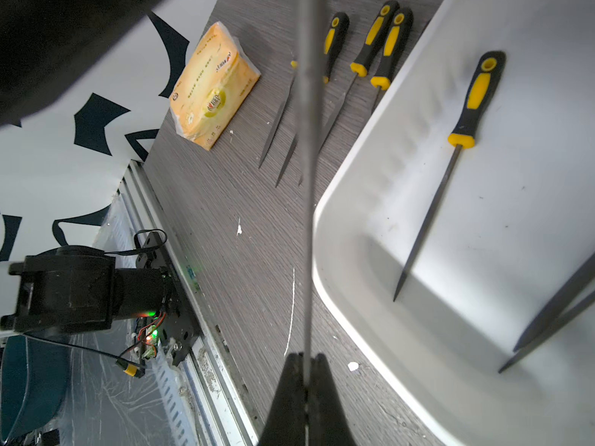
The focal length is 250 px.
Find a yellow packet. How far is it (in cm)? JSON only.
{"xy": [219, 75], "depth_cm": 30.9}
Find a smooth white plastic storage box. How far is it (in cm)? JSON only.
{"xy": [586, 117], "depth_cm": 14.5}
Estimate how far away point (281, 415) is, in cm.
6.6
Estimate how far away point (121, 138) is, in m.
0.515
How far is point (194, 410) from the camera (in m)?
0.309
